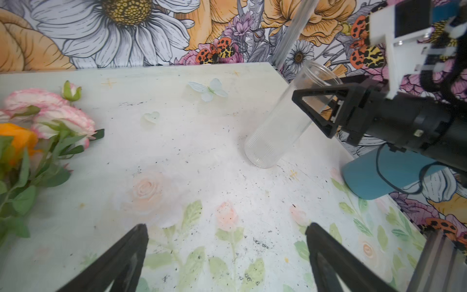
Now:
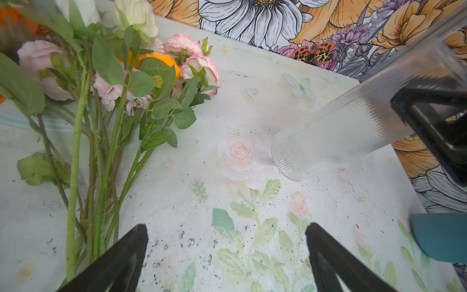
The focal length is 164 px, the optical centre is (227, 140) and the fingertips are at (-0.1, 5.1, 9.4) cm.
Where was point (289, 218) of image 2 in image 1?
[218, 237]
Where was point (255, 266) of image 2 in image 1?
out of view
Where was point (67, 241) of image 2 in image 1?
out of view
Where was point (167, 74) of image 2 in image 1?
[3, 147]
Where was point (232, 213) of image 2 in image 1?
[143, 271]
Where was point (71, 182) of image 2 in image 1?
out of view
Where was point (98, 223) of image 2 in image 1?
out of view
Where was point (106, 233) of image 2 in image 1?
out of view
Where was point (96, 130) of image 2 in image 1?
out of view
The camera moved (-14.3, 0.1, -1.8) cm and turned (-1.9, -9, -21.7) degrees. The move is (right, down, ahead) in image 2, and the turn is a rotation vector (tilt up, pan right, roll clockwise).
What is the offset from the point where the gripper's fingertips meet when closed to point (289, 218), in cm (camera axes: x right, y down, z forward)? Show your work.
In image 1: (218, 237)
Lens distortion: small
Corrected for the turn = (218, 237) rotated by (1.9, 9, 21.7) degrees = (210, 224)
Parallax in x = 210 − 289 = -79 px
Pixels from centre = 210 − 227 = -17 px
Depth = (focal length × move right − pixels from centre × move ahead) / parallax = (164 × (-14.3) − (-17) × (-1.8)) / (-79) = (-2345.2 − 30.6) / (-79) = -2375.8 / (-79) = 30.1 cm
Right of the camera ≈ 11.3 cm
Down from the camera ≈ 13.3 cm
Offset = (right, down, depth) − fingertips = (11.3, 13.3, 30.1) − (-0.1, 5.1, 9.4) = (11.4, 8.2, 20.7) cm
Is that point where the fingertips would close? no
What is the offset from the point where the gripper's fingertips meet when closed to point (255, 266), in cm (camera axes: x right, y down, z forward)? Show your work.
In image 1: out of view, so can't triangulate
Depth ≈ 25.4 cm
Right of the camera ≈ 4.4 cm
Down from the camera ≈ 18.2 cm
Offset = (right, down, depth) − fingertips = (4.4, 18.2, 25.4) − (-0.1, 5.1, 9.4) = (4.5, 13.1, 16.0) cm
Is that point where the fingertips would close? no
